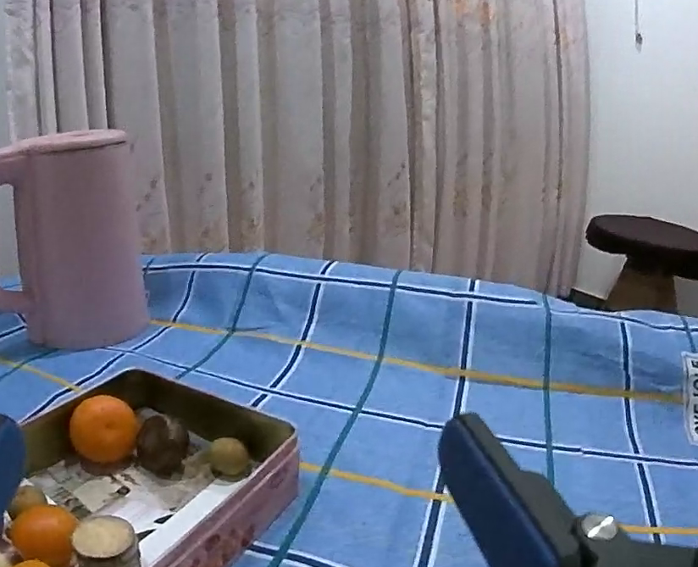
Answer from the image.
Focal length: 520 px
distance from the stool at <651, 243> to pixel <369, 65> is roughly 128.7 cm
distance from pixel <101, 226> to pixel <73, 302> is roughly 8.2 cm
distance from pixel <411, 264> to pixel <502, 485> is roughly 160.9 cm
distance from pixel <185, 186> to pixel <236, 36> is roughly 40.5 cm
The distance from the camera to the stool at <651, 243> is 179.9 cm.
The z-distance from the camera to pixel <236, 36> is 117.1 cm.
